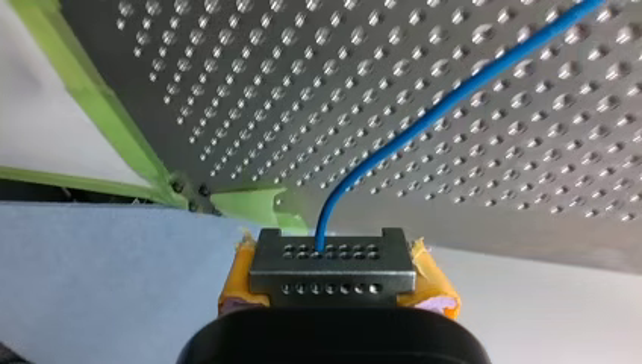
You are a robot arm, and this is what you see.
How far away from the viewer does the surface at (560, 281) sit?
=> 14.4 in
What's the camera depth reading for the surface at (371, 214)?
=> 14.4 in
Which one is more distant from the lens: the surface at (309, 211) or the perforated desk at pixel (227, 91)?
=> the surface at (309, 211)
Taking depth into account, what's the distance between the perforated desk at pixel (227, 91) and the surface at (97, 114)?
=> 5.3 in
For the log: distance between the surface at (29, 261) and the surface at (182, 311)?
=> 8.2 in
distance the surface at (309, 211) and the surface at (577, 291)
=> 9.0 in
